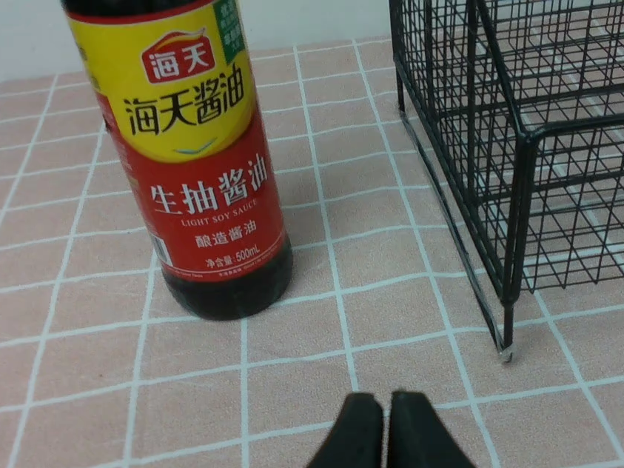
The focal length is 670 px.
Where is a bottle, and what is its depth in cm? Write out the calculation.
Location: (199, 185)
Edges: (124, 169), (262, 119)
Apparent size = sqrt((262 - 124)**2 + (169 - 119)**2) = 147 px
True size ~ 6.6 cm
Distance = focal length * true size / apparent size = 670 * 6.6 / 147 = 30.1 cm
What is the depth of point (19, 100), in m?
0.57
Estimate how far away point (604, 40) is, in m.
0.56
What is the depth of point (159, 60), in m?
0.26
